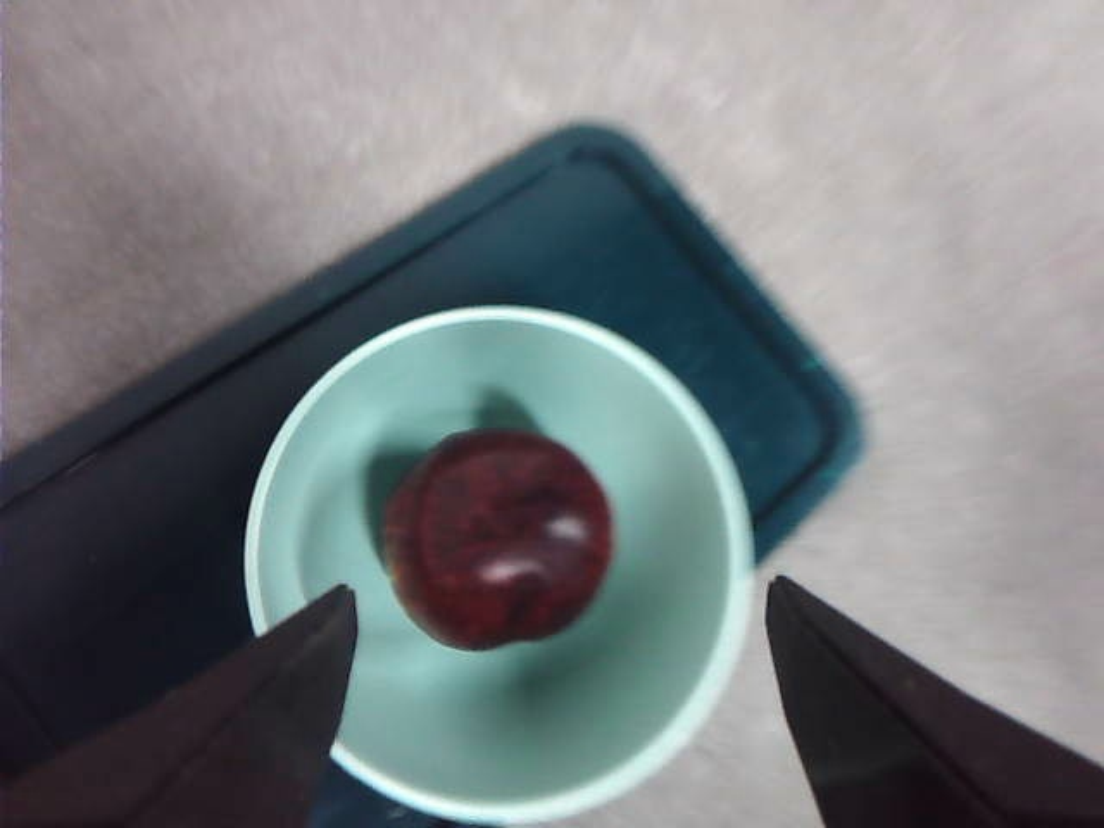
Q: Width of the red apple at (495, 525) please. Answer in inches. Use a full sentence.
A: In reality, the red apple at (495, 525) is 2.3 inches wide.
